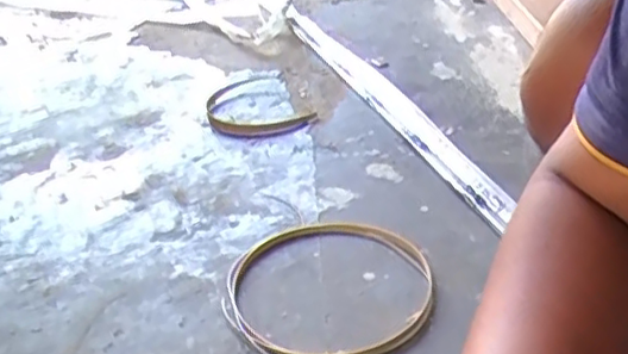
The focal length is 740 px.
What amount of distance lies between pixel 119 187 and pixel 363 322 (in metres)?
0.519

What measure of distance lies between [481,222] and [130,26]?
4.221 ft

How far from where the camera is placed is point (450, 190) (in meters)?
1.087

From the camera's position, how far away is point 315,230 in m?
1.030

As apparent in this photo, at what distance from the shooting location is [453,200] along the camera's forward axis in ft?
3.501

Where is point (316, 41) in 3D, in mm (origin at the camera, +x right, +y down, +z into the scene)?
(7, -319, 1753)

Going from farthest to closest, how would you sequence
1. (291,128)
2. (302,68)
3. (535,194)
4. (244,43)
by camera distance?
(244,43)
(302,68)
(291,128)
(535,194)

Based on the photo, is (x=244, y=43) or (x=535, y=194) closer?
(x=535, y=194)

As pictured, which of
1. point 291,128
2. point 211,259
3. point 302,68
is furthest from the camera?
point 302,68

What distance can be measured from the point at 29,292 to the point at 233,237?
10.90 inches

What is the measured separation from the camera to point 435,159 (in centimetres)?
117.8

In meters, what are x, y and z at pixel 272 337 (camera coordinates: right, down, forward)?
(-0.047, 0.184, 0.845)

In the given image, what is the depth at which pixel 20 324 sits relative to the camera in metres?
0.905

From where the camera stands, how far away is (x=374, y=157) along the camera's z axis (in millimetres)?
1207

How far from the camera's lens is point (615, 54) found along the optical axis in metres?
0.342

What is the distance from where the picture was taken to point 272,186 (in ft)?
3.807

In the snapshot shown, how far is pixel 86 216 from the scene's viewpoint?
1.130 m

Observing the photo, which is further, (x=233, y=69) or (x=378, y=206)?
(x=233, y=69)

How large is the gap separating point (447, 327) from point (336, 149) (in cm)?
47.6

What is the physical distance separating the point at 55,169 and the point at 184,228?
0.324 m

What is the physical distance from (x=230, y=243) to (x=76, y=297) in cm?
21.3

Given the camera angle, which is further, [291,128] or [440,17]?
[440,17]

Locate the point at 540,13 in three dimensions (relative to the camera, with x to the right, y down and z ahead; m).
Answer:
(0.531, -0.382, 1.745)
